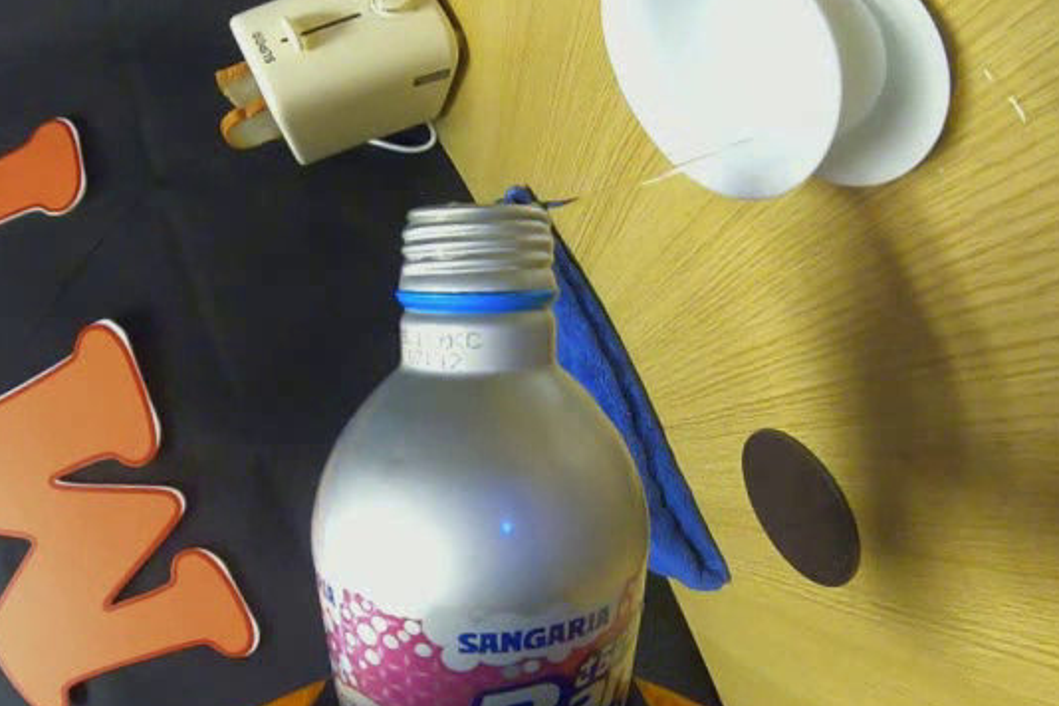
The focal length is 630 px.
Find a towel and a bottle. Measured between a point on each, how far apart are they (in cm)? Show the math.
Towel: pixel (683, 560), depth ≈ 45.7 cm
Bottle: pixel (480, 494), depth ≈ 8.8 cm
Difference across the image ≈ 19.0 cm
Depth difference = 45.7 - 8.8 = 36.9 cm
Straight-line distance = sqrt(difference across the image^2 + depth difference^2) = sqrt(19.0^2 + 36.9^2) = 41.5 cm
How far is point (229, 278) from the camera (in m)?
0.554
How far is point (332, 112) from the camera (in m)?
0.421
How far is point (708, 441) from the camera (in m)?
0.371
